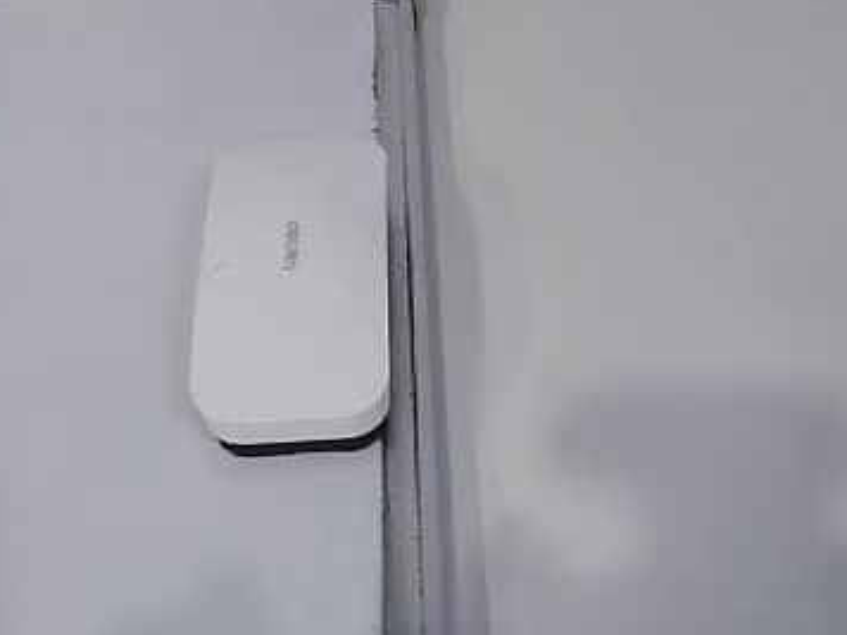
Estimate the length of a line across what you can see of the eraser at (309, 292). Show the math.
True size ≈ 6.2 cm
Endpoints: (196, 292), (386, 292)
Apparent size = 386 - 196 = 190 px
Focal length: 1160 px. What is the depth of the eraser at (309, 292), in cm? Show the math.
Depth = focal length × true size / apparent size = 1160 × 6.2 / 190 = 37.9 cm
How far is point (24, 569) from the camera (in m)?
0.350
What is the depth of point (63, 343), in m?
0.405
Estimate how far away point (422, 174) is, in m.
0.454
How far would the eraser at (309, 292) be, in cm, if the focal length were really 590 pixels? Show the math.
Depth = focal length × true size / apparent size = 590 × 6.2 / 190 = 19.3 cm
